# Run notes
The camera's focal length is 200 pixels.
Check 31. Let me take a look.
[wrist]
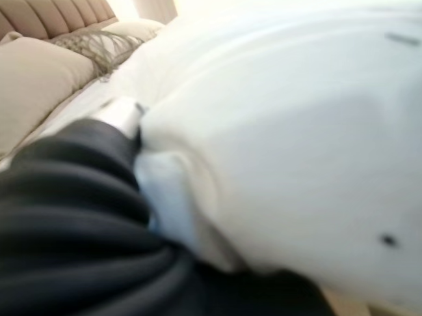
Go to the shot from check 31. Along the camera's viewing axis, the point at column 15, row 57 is 573mm out.
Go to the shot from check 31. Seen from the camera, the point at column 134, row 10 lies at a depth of 2060mm.
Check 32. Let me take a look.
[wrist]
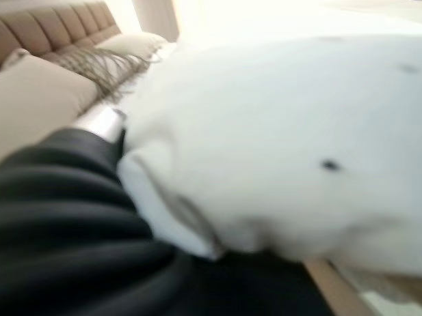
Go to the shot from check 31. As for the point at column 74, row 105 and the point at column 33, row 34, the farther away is the point at column 33, row 34.
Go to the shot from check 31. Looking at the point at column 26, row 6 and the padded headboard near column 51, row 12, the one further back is the padded headboard near column 51, row 12.
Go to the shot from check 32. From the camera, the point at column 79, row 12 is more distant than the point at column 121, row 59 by 237mm.
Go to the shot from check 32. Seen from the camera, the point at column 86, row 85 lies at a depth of 781mm.
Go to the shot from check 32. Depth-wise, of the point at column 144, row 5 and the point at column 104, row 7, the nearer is the point at column 104, row 7.
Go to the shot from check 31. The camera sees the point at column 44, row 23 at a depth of 916mm.
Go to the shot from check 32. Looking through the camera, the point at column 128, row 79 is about 957mm away.
